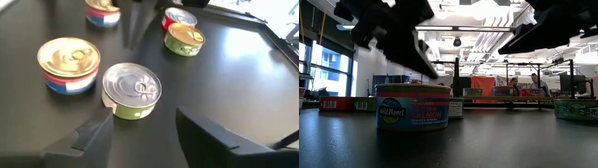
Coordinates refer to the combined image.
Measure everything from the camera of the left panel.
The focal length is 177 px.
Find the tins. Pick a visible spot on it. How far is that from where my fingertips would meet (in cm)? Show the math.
Where the fingertips would meet: pixel (147, 115), depth: about 10.9 cm
Tins: pixel (131, 91), depth: about 23.2 cm
Ahead = object depth - fingertip depth = 23.2 - 10.9 = 12.3 cm
Right of the fingertips: about -0.8 cm
Down from the fingertips: about -1.1 cm
Distance = sqrt(ahead^2 + right^2 + down^2) = sqrt(12.3^2 + (-0.8)^2 + (-1.1)^2) = 12.4 cm
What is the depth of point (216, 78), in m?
0.366
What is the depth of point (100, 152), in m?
0.076
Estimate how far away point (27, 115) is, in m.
0.228
